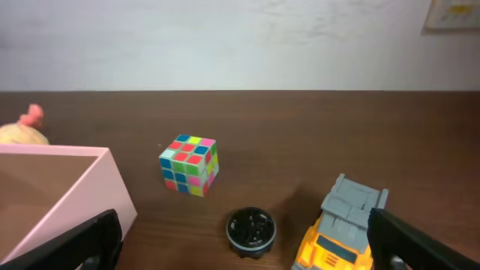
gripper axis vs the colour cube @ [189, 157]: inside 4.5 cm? no
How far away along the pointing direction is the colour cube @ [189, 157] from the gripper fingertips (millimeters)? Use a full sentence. Along the gripper's pointing direction, the colour cube @ [189, 157] lies ahead of the fingertips by 192 mm.
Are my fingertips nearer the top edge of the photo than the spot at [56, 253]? Yes.
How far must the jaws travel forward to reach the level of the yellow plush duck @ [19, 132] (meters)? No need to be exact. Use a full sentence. The axial distance from the jaws to the yellow plush duck @ [19, 132] is 0.27 m.
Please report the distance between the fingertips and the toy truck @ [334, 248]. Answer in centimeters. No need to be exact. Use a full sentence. Right now, the toy truck @ [334, 248] is 14 cm from the gripper tips.
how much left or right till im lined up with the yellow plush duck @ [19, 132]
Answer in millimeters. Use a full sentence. Compared with the fingertips, the yellow plush duck @ [19, 132] sits off to the side by 345 mm to the left.
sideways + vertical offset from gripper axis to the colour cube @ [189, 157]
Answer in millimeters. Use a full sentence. Aligning the claw with the colour cube @ [189, 157] in the gripper's own frame takes 62 mm to the left and 82 mm down.
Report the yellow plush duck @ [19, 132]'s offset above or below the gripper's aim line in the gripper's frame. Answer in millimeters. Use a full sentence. In the end effector's frame, the vertical correction needed to align with the yellow plush duck @ [19, 132] is 83 mm down.
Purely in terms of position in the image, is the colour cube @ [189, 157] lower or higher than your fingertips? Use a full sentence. In the image, the colour cube @ [189, 157] appears higher than the fingertips.
